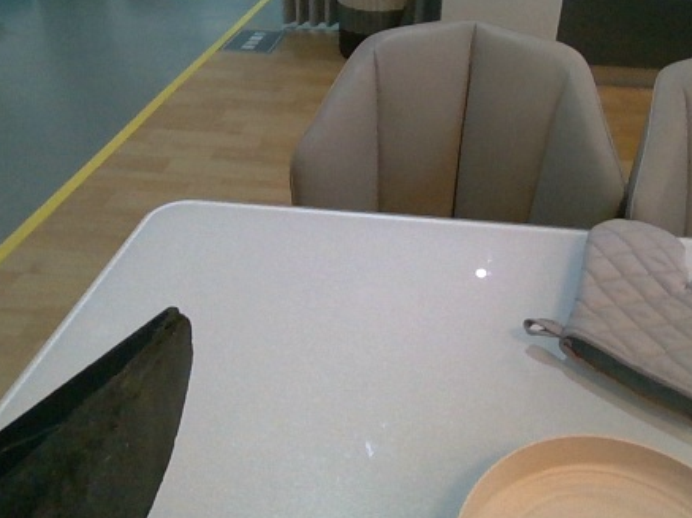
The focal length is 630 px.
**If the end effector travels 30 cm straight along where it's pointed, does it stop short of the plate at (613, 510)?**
no

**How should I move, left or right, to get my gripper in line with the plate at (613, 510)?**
right

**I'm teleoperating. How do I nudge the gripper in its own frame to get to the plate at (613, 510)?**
14.8 cm to the right; 33.9 cm down; 19.5 cm forward

